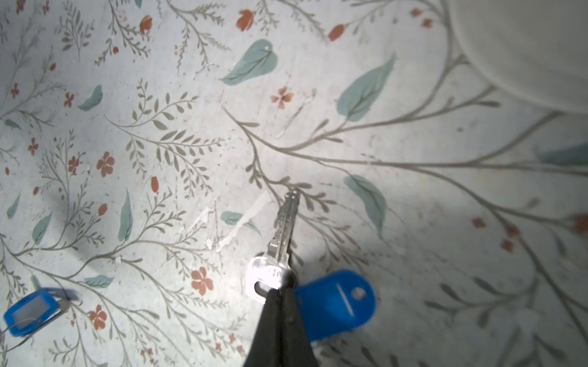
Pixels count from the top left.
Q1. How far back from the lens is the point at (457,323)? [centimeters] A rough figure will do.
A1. About 9 cm

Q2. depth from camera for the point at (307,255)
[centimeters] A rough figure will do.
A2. About 10 cm

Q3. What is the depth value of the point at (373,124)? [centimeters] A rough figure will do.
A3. About 10 cm

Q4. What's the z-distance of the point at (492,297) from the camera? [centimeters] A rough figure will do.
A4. About 8 cm

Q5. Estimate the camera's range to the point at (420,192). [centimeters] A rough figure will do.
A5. About 9 cm

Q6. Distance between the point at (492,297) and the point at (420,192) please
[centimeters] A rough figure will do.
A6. About 4 cm

